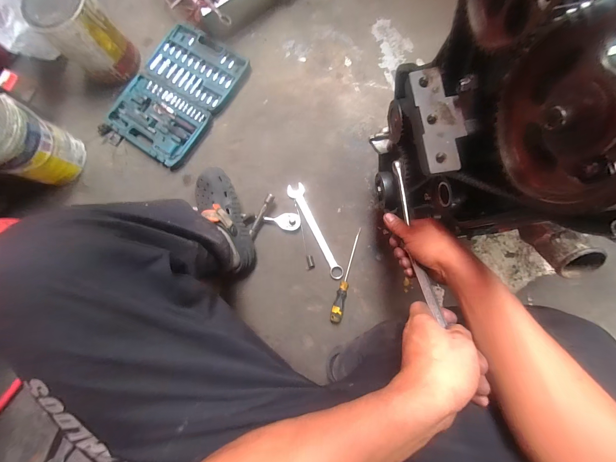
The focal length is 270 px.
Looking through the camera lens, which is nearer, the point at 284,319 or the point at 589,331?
the point at 589,331

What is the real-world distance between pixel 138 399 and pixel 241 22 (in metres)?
0.967

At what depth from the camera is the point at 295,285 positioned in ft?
2.363

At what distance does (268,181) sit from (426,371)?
637 mm

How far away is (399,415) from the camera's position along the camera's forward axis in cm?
21.9

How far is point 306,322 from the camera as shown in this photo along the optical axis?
70.0 cm

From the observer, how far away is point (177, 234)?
420 mm

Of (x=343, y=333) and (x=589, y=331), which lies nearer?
(x=589, y=331)

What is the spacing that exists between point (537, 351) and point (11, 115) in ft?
3.584

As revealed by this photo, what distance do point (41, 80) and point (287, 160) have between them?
0.893 metres

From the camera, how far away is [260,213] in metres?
0.726

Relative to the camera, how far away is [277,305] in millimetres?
707

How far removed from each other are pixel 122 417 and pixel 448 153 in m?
0.402

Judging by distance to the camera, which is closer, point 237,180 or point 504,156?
point 504,156

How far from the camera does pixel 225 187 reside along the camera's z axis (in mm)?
682

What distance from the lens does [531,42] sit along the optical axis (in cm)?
17.8

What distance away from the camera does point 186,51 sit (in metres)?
0.826

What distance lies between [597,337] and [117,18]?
1404 mm

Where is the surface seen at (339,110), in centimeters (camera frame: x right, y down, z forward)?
(9.1, -35.0, 78.9)

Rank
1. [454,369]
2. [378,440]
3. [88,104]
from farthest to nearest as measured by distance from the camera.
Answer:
[88,104]
[454,369]
[378,440]

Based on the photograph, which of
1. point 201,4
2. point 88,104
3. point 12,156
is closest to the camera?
point 12,156

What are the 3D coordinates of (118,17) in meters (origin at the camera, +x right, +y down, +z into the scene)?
(-0.628, -0.706, 0.894)

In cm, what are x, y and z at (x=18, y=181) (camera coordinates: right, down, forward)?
(-93.8, -16.0, 86.9)
